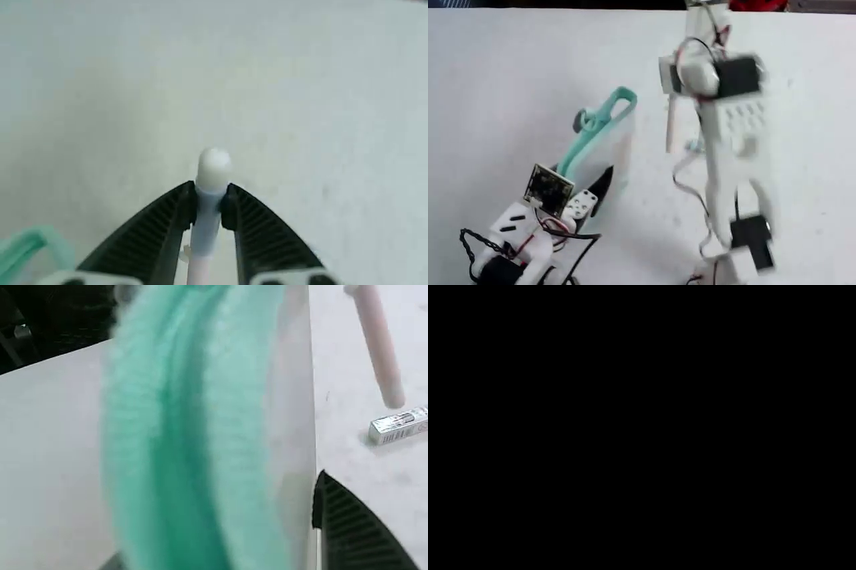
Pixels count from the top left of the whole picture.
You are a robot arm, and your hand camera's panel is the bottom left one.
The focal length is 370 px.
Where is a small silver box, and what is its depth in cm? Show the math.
Position in the image: (404, 424)
Edges: (401, 412), (408, 436)
Size in the image = √((408 − 401)² + (436 − 412)²) = 25 px
Actual size ≈ 2.1 cm
Depth = focal length × actual size / size in the image = 370 × 2.1 / 25 = 31.1 cm
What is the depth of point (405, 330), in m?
0.427
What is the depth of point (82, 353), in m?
0.438
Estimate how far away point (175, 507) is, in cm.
11.3
